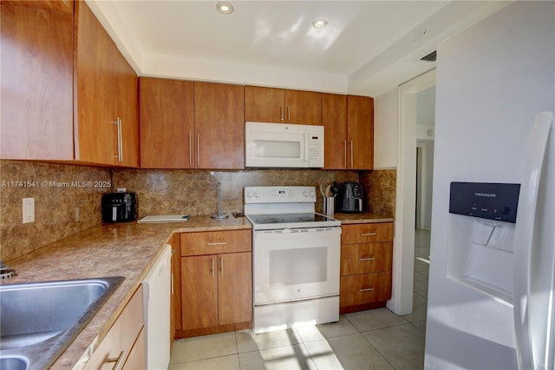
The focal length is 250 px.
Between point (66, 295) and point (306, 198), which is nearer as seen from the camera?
point (66, 295)

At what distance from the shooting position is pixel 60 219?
150 centimetres

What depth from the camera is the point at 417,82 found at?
6.97 feet

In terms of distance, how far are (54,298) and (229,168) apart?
1.54 metres

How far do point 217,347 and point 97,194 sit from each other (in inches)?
60.7

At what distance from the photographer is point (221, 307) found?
1.98m

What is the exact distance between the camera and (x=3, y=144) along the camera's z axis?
1026 millimetres

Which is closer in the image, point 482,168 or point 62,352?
point 62,352

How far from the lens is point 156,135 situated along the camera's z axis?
2123 mm

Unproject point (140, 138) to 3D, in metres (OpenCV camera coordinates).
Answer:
(-1.15, -0.39, 2.09)

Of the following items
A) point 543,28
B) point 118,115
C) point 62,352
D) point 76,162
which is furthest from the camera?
point 118,115

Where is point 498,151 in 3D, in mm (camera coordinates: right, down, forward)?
(869, -131, 984)

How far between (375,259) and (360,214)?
0.45m

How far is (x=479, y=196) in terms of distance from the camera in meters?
1.03

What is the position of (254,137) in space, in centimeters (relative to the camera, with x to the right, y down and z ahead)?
(-21, -43, 226)

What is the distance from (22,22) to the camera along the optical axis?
1034 mm

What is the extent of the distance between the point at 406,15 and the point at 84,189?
248 cm

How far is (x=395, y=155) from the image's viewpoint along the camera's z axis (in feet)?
7.75

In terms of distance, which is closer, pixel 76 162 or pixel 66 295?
pixel 66 295

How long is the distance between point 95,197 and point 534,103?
2.64 metres

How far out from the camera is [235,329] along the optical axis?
2076 millimetres

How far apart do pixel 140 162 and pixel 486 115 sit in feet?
7.49

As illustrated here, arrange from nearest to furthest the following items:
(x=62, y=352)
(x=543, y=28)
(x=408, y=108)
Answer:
(x=62, y=352), (x=543, y=28), (x=408, y=108)
